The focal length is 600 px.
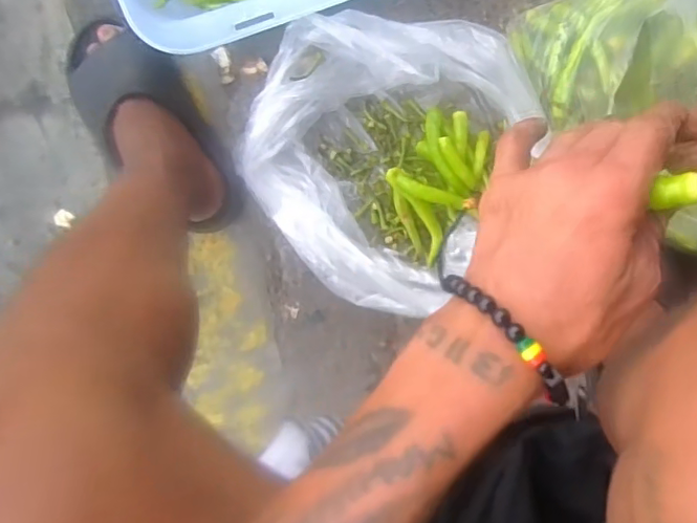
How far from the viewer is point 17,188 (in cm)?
97.0

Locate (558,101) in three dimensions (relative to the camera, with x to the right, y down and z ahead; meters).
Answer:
(0.195, -0.148, 0.519)

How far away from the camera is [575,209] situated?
0.761ft

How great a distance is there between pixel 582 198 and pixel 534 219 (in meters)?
0.022

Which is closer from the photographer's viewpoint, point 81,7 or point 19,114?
point 81,7

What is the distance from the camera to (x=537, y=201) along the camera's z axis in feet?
0.798

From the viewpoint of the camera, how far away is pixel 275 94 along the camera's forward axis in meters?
0.581

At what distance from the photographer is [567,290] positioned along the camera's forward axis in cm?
22.9

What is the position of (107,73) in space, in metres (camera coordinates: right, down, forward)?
(-0.239, -0.193, 0.622)

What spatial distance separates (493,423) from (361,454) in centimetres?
5.0

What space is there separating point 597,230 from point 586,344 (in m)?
0.045

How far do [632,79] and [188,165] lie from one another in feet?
1.359

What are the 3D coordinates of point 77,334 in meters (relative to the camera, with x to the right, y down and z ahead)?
(-0.119, 0.030, 0.296)

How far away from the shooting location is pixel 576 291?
228mm

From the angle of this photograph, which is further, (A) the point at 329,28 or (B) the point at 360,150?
(B) the point at 360,150

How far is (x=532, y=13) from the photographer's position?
0.551 m

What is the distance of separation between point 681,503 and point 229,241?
1.863ft

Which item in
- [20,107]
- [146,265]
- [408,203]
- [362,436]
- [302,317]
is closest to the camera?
[362,436]

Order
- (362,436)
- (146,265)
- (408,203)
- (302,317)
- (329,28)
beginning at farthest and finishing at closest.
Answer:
(302,317) > (408,203) > (329,28) > (146,265) > (362,436)

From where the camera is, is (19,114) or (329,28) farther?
(19,114)

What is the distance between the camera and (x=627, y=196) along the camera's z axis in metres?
0.225

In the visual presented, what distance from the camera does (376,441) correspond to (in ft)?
0.771

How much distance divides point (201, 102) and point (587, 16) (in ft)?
1.336
